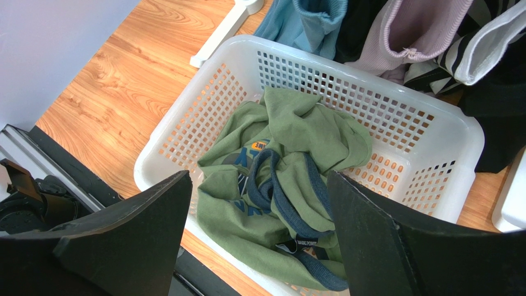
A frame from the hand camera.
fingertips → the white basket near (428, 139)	26.8 cm
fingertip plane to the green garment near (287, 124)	13.2 cm
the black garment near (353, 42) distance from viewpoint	26.0 cm
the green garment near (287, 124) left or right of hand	Right
